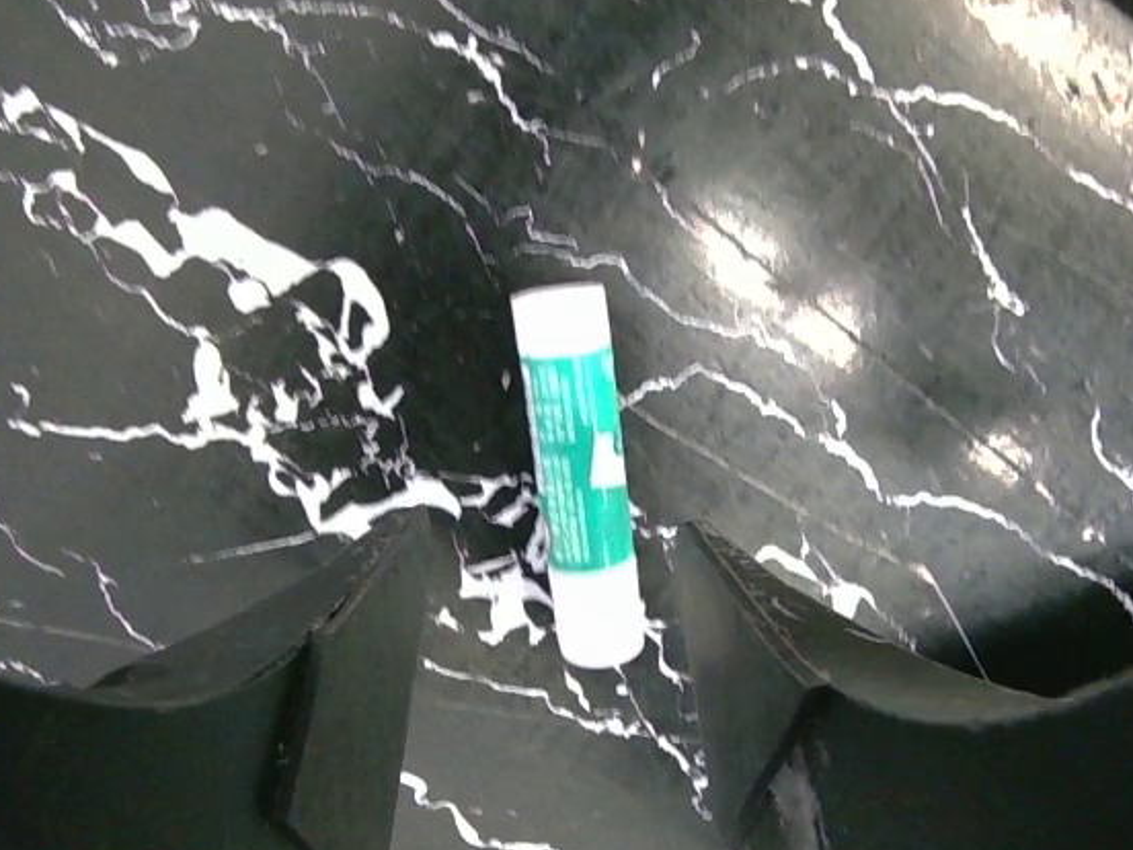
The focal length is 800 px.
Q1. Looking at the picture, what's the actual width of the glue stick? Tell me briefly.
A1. That'd be about 0.7 inches.

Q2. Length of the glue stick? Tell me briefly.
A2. Around 3.3 inches, longest side.

